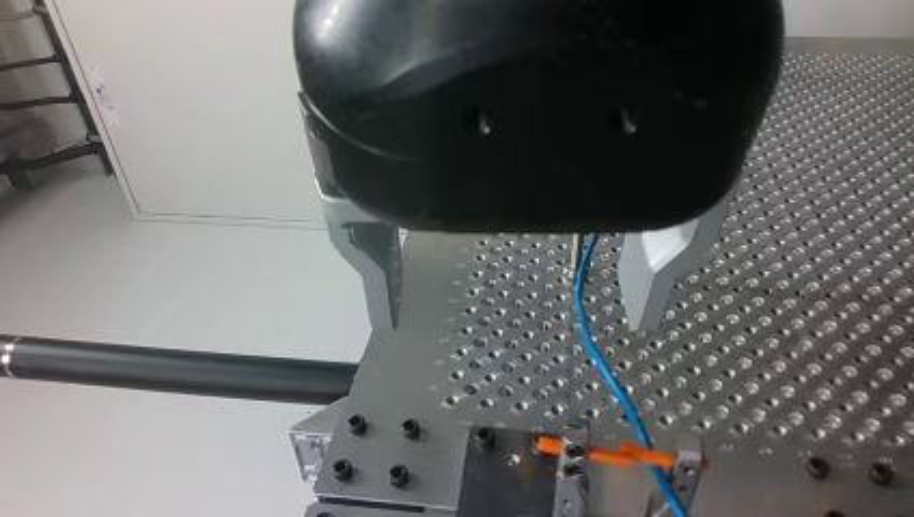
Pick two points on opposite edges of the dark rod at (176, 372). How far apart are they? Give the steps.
Physical span ≈ 2.6 cm
Edges: (175, 390), (178, 352)
Span in the image = √((178 - 175)² + (390 - 352)²) = 38 px
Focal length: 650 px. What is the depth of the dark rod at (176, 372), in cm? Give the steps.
Depth = focal length · physical span / span in the image = 650 · 2.6 / 38 = 44.5 cm
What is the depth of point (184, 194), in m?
1.736
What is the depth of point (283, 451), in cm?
121.6
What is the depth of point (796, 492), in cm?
32.8
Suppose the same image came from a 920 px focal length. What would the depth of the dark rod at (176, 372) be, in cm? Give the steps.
Depth = focal length · physical span / span in the image = 920 · 2.6 / 38 = 62.9 cm
